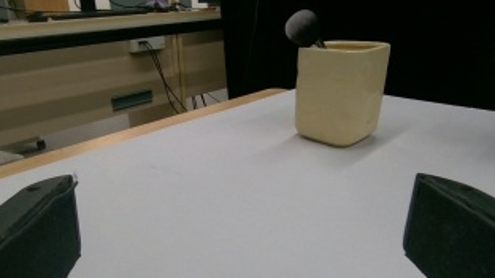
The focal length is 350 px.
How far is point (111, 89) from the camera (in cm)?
151.5
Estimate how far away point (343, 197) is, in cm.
30.4
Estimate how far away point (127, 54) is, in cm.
149.8
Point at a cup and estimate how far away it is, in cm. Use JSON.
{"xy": [341, 67], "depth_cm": 36.2}
